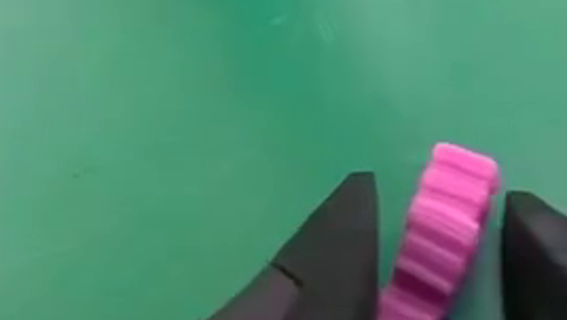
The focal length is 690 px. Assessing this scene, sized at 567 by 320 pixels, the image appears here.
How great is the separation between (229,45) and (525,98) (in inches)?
2.19

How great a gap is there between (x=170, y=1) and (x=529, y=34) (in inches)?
2.79

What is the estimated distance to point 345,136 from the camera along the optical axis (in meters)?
0.116

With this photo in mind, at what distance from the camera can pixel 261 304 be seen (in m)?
0.070

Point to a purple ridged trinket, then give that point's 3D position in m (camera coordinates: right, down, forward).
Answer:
(430, 251), at (0.020, 0.012, 0.095)

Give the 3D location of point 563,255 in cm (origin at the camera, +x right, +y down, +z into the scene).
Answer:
(3.2, 1.1, 7.7)

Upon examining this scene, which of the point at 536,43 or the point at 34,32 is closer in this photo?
the point at 536,43

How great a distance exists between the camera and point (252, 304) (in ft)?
0.231

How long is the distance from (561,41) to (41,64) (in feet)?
0.324

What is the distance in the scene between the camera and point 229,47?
0.429 ft

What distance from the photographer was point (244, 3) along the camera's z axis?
0.444ft

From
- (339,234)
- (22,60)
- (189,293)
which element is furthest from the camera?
(22,60)

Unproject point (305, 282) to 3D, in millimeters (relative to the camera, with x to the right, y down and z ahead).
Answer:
(3, 13, 74)

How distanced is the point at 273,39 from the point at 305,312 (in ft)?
0.235

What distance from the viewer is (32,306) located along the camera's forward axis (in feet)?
0.380

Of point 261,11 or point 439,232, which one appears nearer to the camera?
point 439,232

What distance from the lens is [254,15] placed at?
5.24 inches

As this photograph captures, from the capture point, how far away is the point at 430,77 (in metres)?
0.117
